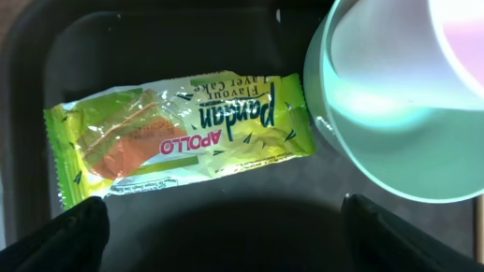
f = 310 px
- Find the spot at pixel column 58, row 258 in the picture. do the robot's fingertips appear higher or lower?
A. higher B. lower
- A. higher
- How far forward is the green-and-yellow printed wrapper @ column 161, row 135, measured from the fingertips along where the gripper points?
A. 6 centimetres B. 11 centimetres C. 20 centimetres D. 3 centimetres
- A. 6 centimetres
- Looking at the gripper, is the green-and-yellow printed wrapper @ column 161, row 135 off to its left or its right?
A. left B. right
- A. left
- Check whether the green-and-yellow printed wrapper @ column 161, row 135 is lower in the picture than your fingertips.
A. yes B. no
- B. no
